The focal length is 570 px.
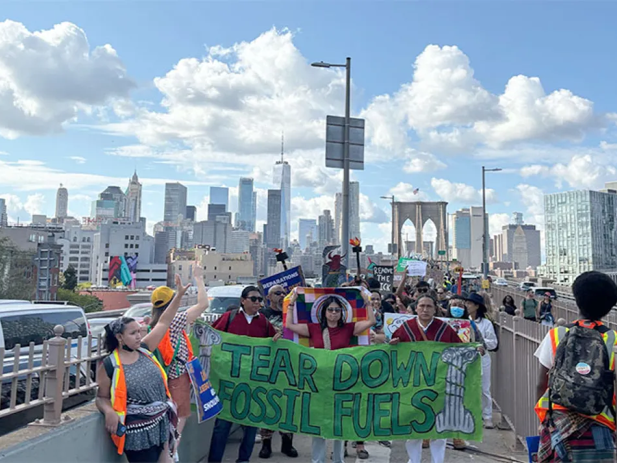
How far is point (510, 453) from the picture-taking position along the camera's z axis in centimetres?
653

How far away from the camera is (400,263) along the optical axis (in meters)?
18.8

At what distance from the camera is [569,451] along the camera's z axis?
3.71 m

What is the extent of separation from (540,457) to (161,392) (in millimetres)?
2821

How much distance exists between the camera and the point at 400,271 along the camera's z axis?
1985cm

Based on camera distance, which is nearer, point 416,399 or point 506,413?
point 416,399

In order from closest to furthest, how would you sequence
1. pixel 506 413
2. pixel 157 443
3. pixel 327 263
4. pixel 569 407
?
pixel 569 407 < pixel 157 443 < pixel 506 413 < pixel 327 263

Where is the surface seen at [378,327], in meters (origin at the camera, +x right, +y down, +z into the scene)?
(0.97, 1.34, 7.85)

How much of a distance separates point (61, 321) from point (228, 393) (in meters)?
5.34

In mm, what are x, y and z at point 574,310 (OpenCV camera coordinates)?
(7233, 2138, 15346)

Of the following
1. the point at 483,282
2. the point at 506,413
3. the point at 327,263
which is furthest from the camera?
the point at 483,282

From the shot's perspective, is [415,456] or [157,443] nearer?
[157,443]

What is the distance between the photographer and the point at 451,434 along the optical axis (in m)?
5.52

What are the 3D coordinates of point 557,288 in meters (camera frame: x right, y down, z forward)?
(21.02, 4.83, 47.63)

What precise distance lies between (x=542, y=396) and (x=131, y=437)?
3.07m

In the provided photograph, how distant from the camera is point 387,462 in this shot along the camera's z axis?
6.32 meters

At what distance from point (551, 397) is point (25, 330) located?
8319mm

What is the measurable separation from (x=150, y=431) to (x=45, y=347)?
105cm

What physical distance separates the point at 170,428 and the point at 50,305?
24.4ft

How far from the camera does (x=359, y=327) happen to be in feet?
19.5

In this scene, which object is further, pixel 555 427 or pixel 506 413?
pixel 506 413

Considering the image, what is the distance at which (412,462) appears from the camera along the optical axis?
5508 millimetres

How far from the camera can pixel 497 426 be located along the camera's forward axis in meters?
7.66
